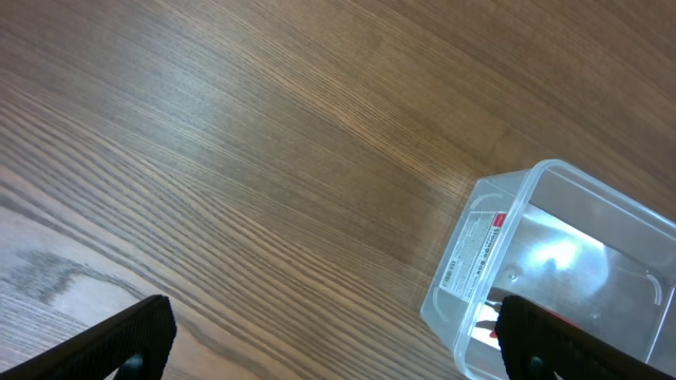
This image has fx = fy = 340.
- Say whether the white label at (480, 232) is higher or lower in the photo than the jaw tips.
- Higher
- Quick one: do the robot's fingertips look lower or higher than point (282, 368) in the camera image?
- Higher
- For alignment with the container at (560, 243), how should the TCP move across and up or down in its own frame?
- 0.247 m to the right and 0.146 m down
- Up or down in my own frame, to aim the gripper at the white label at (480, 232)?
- Down
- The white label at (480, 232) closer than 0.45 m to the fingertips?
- Yep
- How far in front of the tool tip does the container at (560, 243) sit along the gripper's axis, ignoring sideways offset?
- 0.244 m
